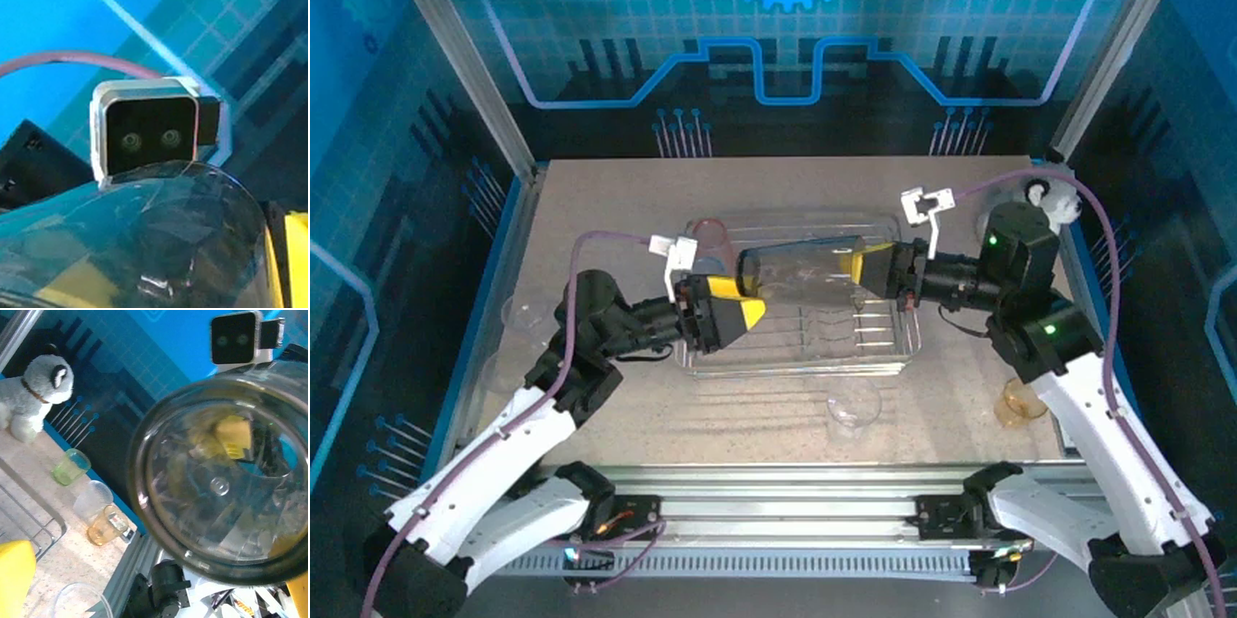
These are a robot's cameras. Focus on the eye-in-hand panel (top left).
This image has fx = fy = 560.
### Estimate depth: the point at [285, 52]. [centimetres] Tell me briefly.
Measured from the camera, the point at [285, 52] is 76.7 cm away.

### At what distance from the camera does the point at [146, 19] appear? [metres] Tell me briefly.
Looking through the camera, the point at [146, 19] is about 0.742 m away.

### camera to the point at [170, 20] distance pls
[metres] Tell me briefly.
From where the picture was taken, the point at [170, 20] is about 0.745 m away.

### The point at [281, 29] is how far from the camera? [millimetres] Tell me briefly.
The range from the camera to the point at [281, 29] is 760 mm.

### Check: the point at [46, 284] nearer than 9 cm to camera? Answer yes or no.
yes

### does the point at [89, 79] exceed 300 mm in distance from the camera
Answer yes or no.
yes

